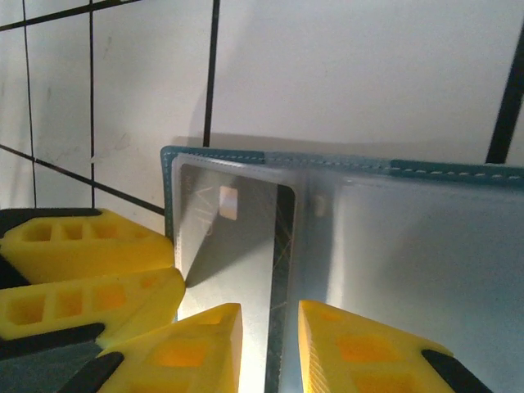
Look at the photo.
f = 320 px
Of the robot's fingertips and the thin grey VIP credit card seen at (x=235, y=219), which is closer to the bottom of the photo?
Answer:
the robot's fingertips
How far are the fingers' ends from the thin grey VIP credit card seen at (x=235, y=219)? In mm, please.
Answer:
roughly 38 millimetres
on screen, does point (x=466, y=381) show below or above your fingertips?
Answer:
below
